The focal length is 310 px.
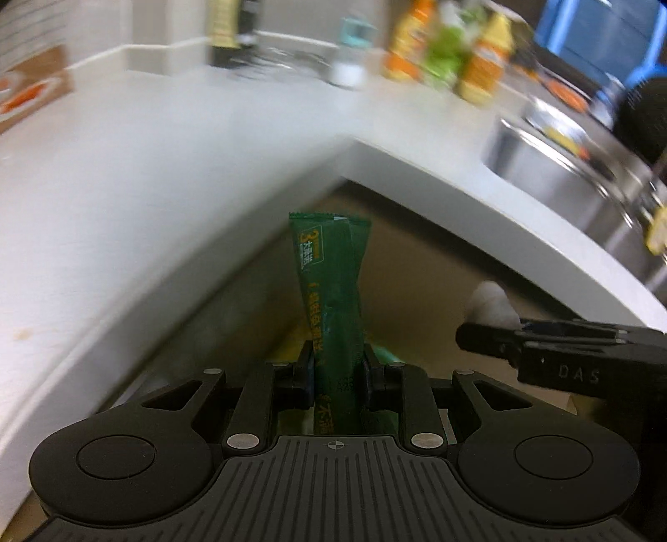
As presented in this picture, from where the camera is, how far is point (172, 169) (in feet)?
0.799

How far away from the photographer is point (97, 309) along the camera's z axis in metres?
0.152

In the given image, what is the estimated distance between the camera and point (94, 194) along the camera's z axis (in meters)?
0.210

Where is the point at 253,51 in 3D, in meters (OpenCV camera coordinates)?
(-0.144, -0.409, 0.452)

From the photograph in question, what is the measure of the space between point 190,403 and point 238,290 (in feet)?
0.813

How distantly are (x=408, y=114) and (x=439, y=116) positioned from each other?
6.4 centimetres

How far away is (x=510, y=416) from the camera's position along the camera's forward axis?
64mm

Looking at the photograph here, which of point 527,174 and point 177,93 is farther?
point 527,174

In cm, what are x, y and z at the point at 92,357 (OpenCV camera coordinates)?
(-14.2, 4.8, 14.2)

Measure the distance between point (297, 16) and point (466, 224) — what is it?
49.9cm

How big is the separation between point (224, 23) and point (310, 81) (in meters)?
0.199

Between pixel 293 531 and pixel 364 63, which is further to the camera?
pixel 364 63

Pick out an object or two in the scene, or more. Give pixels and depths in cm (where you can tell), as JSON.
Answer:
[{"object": "teal band", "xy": [356, 32]}, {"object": "steel sink", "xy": [554, 166], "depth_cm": 58.5}, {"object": "white tabletop", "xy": [175, 175], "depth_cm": 23.8}]

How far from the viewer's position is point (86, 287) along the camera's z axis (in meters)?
0.159

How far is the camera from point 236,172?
0.252 m

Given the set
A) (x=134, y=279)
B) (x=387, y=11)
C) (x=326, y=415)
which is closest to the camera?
(x=326, y=415)

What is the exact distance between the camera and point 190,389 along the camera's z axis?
81mm

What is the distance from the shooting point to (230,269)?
0.237 m
